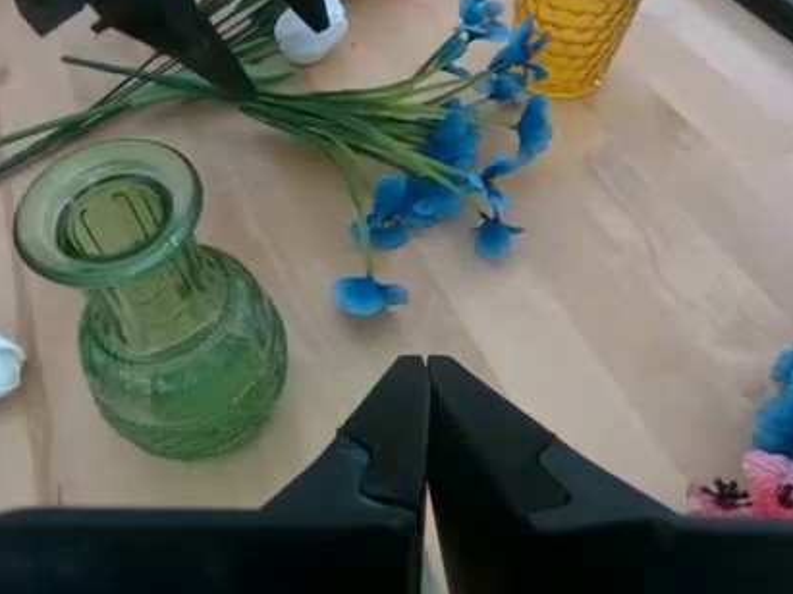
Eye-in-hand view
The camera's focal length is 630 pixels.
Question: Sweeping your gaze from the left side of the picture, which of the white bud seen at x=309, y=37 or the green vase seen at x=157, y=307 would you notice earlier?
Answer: the green vase

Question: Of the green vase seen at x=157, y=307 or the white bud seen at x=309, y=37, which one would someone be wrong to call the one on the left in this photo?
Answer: the white bud

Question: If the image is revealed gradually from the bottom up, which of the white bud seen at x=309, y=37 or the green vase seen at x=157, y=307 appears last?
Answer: the white bud

